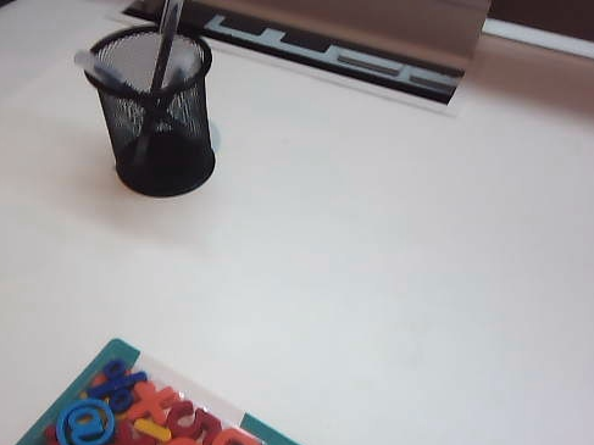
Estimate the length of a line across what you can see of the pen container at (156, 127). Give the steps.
True span ≈ 12.5 cm
Edges: (147, 27), (153, 195)
Span in pixels = √((153 − 147)² + (195 − 27)²) = 168 px
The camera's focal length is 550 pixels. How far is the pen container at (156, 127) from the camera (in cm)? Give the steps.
Distance = focal length × true span / span in pixels = 550 × 12.5 / 168 = 40.9 cm
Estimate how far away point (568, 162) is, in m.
0.464
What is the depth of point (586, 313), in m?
0.373
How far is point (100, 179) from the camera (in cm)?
46.3
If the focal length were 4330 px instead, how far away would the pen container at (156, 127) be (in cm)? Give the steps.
Distance = focal length × true span / span in pixels = 4330 × 12.5 / 168 = 322.2 cm
